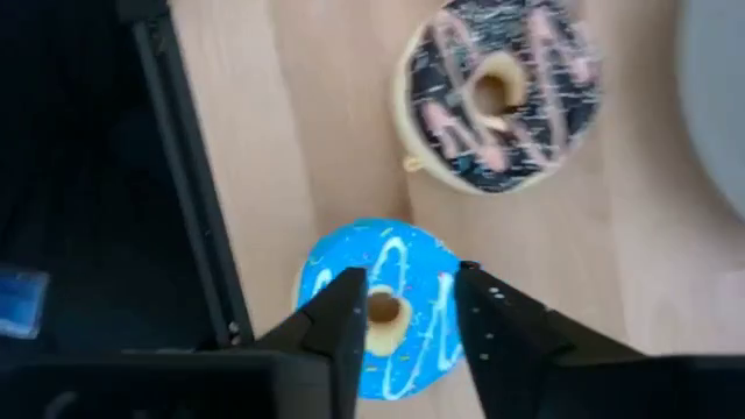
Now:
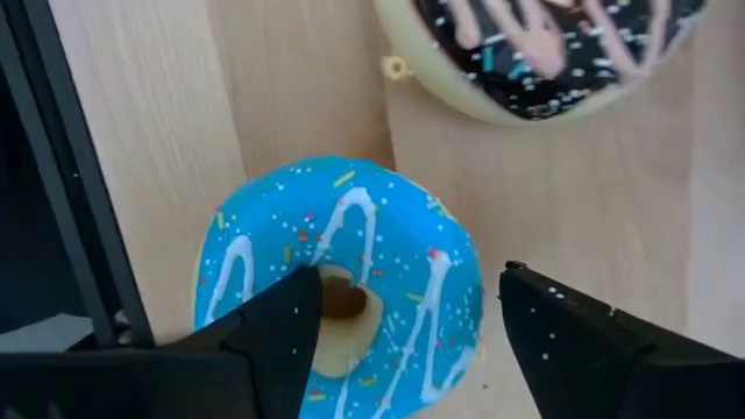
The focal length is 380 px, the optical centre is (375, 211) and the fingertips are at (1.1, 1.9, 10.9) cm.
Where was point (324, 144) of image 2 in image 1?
[368, 208]
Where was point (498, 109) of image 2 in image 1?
[472, 188]
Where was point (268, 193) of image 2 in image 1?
[339, 242]
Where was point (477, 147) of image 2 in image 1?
[466, 207]
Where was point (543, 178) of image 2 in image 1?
[509, 226]
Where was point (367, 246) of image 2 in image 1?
[401, 271]
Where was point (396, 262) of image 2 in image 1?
[418, 280]
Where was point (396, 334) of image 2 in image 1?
[420, 326]
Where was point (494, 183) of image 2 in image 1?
[478, 229]
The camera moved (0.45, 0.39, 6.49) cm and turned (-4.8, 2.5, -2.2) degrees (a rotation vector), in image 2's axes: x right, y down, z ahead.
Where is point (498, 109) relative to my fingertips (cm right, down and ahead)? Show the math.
Same point in image 1: (472, 188)
Lens distortion: small
Corrected for the turn = (472, 188) rotated by (4.8, -2.5, 2.2) degrees = (457, 160)
Parallax in y = 160 − 109 = 51 px
Pixels from centre = 160 − 211 = -51 px
Depth = (focal length × move down − pixels from centre × move ahead) / parallax = (380 × 0.39 − (-51) × 6.49) / 51 = (148.2 − (-330.99)) / 51 = 479.19 / 51 = 9.4 cm
Right of the camera = (x − centre x) × depth / focal length = (498 − 375) × 9.4 / 380 = 3.0 cm
Down from the camera = (y − centre y) × depth / focal length = (109 − 211) × 9.4 / 380 = -2.5 cm
Offset = (right, down, depth) − fingertips = (3.0, -2.5, 9.4) − (1.1, 1.9, 10.9) = (1.9, -4.4, -1.5) cm
Between the fingers? no
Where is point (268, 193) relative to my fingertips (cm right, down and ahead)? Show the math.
Same point in image 1: (339, 242)
Lens distortion: small
Corrected for the turn = (339, 242) rotated by (4.8, -2.5, 2.2) degrees = (322, 208)
Parallax in x = 322 − 268 = 54 px
Pixels from centre = 322 − 375 = -53 px
Depth = (focal length × move right − pixels from centre × move ahead) / parallax = (380 × 0.45 − (-53) × 6.49) / 54 = (171 − (-343.97)) / 54 = 514.97 / 54 = 9.5 cm
Right of the camera = (x − centre x) × depth / focal length = (268 − 375) × 9.5 / 380 = -2.7 cm
Down from the camera = (y − centre y) × depth / focal length = (193 − 211) × 9.5 / 380 = -0.5 cm
Offset = (right, down, depth) − fingertips = (-2.7, -0.5, 9.5) − (1.1, 1.9, 10.9) = (-3.8, -2.4, -1.4) cm
Between the fingers? no
